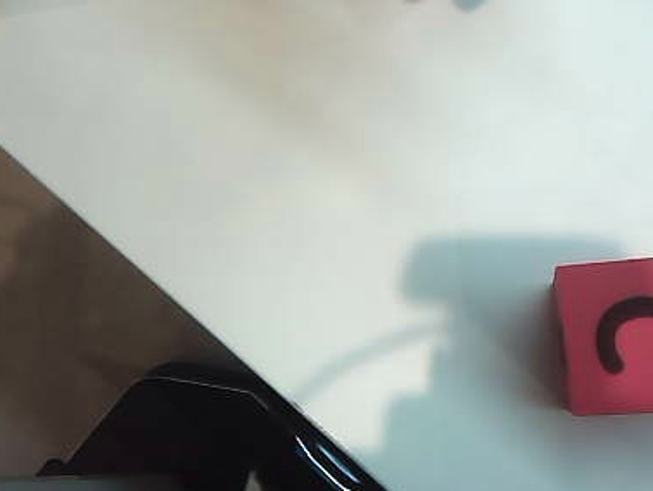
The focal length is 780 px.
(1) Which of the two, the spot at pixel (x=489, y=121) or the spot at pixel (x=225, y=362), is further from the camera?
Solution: spot at pixel (x=225, y=362)
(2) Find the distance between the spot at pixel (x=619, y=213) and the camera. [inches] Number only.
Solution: 12.4
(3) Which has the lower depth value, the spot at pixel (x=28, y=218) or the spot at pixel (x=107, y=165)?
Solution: spot at pixel (x=107, y=165)
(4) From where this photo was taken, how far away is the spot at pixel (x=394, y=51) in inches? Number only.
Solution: 13.8
